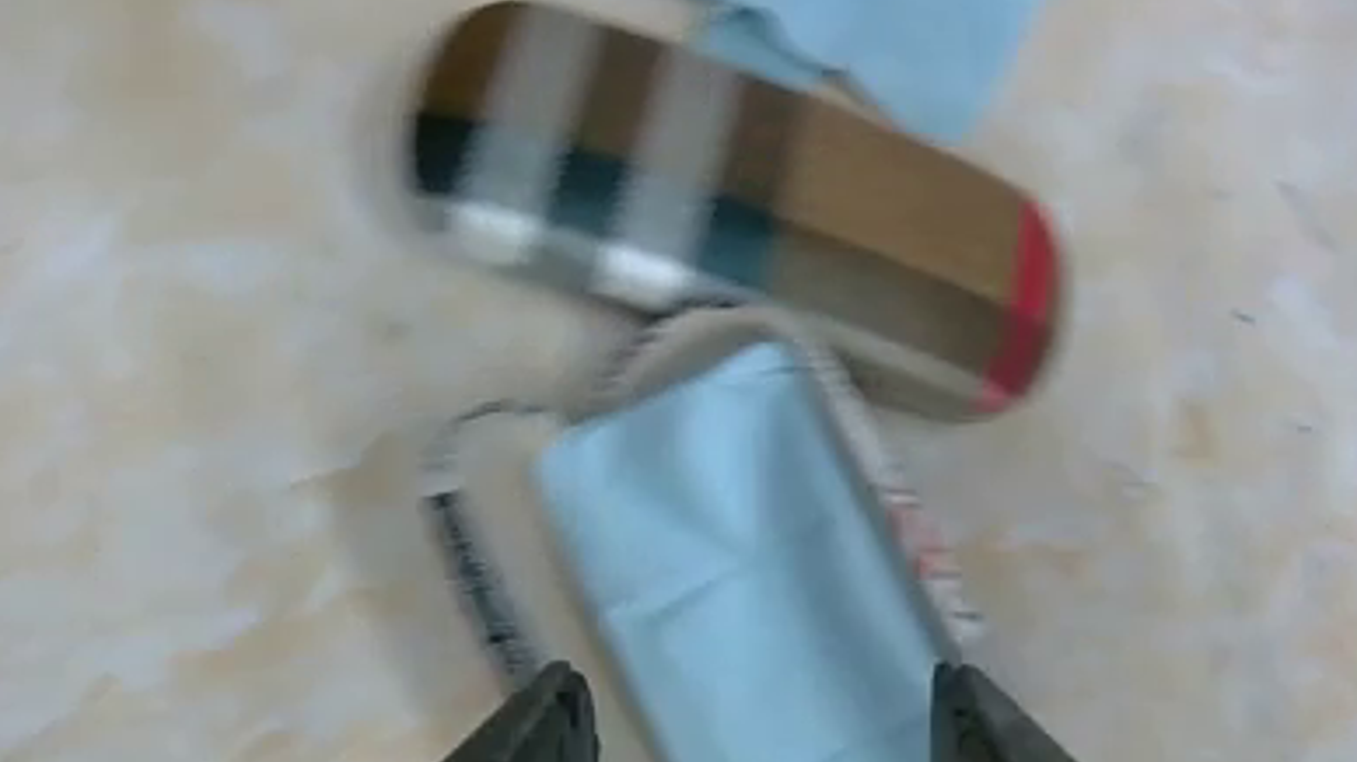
> Longest visible extent of the plaid case at (592, 159)?
6in
> How far from the plaid case at (592, 159) is the light-blue cloth at (750, 592)?
4in
